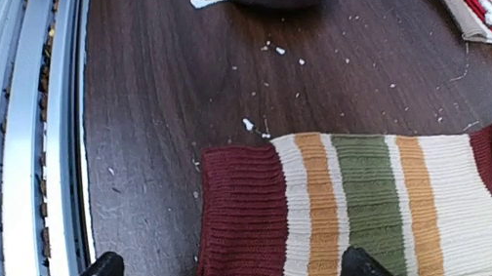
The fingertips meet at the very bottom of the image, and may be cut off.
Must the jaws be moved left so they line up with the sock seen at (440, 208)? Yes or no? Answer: no
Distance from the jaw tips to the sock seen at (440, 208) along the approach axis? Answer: approx. 4.7cm
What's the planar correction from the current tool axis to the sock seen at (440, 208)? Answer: 11.2cm right, then 2.8cm down
